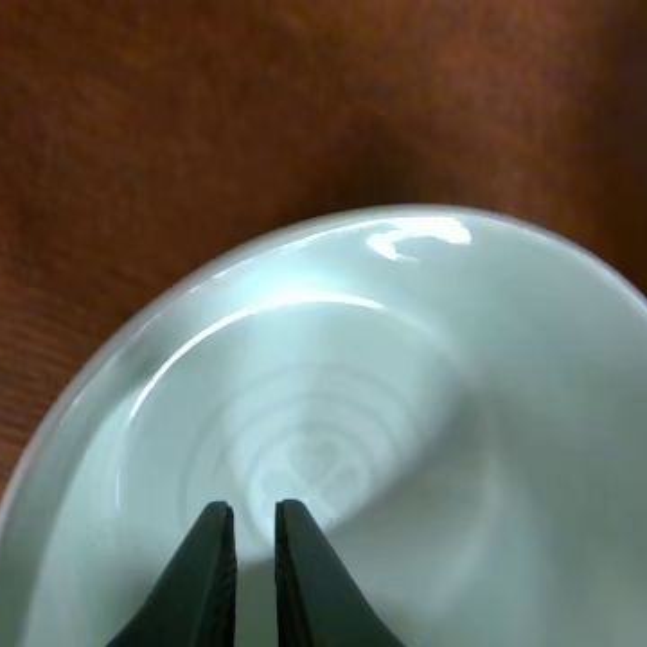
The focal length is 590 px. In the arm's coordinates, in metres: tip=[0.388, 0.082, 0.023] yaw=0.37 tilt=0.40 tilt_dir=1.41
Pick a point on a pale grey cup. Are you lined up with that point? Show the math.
Pale grey cup: at (408, 369)
Going straight down, the gripper lands at: (226, 466)
Error right in the image ~ 0.041 m
Error up in the image ~ 0.020 m
Image right, in the arm's axes = (cos(yaw), sin(yaw)) = (cos(0.37), sin(0.37)) = (0.932, 0.362)
Image up, in the arm's axes = (-sin(yaw), cos(yaw)) = (-0.362, 0.932)
Move = error right * image right + error up * image up = 0.041 * (0.932, 0.362) + 0.020 * (-0.362, 0.932) = (0.031, 0.033) m
Goal = tip + move = (0.388, 0.082) + (0.031, 0.033) = (0.419, 0.115) m
Distance to move = sqrt(0.031**2 + 0.033**2) = 0.045 m
Lined up (within 0.02 m)? 0.045 >= 0.02, so no
